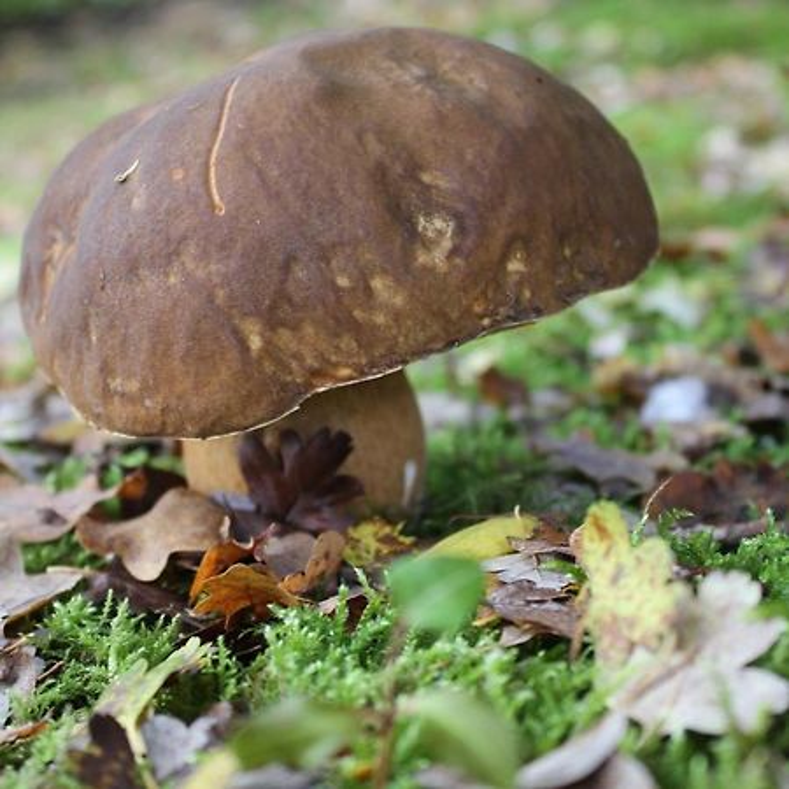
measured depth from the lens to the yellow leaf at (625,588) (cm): 34
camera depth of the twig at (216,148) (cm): 41
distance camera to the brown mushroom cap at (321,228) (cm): 40
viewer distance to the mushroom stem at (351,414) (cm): 47
